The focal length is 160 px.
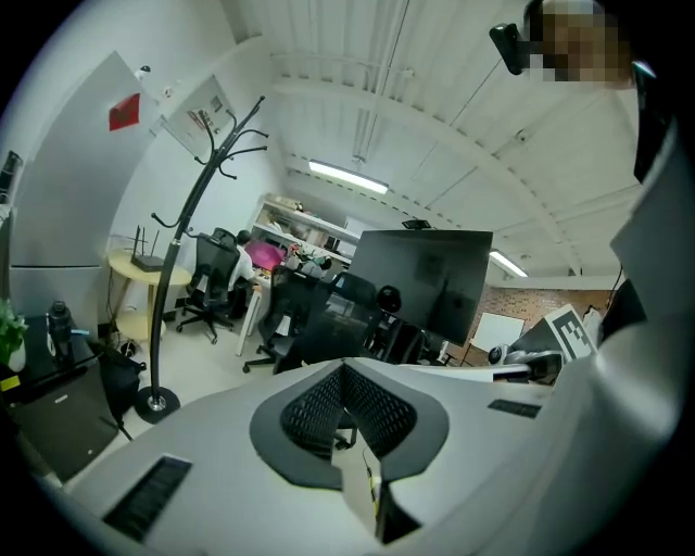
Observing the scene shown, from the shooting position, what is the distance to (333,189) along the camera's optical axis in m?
3.192

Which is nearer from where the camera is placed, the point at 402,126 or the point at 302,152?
the point at 402,126

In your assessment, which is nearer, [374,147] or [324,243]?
[374,147]

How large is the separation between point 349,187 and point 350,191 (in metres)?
0.098

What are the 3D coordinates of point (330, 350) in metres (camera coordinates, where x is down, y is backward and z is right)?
(0.547, -1.086, -0.099)

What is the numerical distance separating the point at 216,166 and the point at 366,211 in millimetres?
2976

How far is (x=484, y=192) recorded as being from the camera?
1.731m

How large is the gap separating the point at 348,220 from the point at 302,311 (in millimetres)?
2977

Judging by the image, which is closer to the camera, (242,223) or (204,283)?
(204,283)

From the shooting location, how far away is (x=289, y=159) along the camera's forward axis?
2.677 m

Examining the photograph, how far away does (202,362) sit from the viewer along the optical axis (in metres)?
1.043

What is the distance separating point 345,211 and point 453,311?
301.0cm

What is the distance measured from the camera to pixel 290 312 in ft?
4.059

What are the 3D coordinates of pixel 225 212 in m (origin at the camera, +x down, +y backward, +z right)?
(-0.742, -1.680, -1.461)

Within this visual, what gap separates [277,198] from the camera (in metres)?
2.443

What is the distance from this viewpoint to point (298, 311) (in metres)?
1.302

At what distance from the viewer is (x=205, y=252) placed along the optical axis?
51.03 inches
